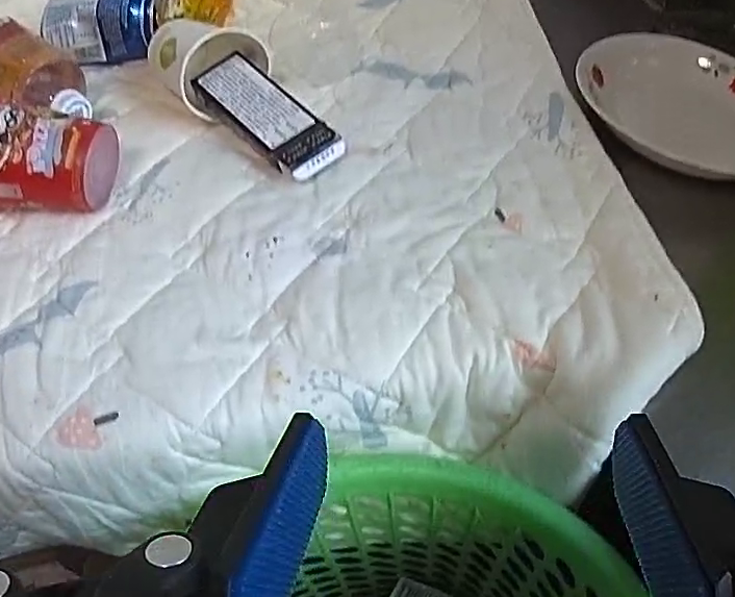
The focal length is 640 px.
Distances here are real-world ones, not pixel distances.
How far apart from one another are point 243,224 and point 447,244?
0.123m

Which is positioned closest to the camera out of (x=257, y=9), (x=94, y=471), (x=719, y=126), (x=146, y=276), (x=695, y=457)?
(x=695, y=457)

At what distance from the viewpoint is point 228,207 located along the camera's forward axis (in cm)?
39.3

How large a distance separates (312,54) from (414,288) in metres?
0.258

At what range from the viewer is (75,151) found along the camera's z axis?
36.0 centimetres

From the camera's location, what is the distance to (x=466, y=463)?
34.1cm

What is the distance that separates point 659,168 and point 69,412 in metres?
0.407

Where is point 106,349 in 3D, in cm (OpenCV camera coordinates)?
(-14.4, 2.9, 33.3)

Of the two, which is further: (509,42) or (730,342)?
(509,42)

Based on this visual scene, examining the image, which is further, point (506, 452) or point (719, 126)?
point (719, 126)

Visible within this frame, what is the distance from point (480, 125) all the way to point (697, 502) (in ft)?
1.237

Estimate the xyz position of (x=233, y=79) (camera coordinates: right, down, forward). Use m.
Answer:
(-0.099, -0.153, 0.433)

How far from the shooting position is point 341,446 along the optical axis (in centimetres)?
32.6

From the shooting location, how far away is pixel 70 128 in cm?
36.3

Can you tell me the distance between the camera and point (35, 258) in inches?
14.86

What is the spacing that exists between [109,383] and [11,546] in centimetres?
14.9

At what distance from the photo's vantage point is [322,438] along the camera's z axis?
4.88 inches

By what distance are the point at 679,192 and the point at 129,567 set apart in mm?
418

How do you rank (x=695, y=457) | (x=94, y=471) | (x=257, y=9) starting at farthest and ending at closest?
(x=257, y=9) > (x=94, y=471) > (x=695, y=457)

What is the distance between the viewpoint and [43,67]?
415 mm

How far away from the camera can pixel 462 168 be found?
40.4 centimetres

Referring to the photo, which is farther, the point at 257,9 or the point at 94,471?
the point at 257,9

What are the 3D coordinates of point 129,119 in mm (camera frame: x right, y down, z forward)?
(-188, -135, 461)
